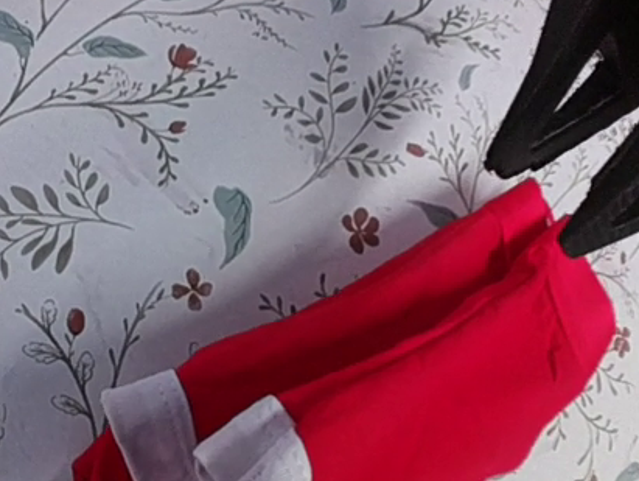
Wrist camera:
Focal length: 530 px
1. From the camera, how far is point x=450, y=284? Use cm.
17.9
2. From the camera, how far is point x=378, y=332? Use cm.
16.1
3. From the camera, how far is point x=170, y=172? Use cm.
17.3
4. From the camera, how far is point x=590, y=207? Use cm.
12.9
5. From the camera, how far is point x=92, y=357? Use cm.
14.7
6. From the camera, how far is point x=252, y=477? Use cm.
10.8
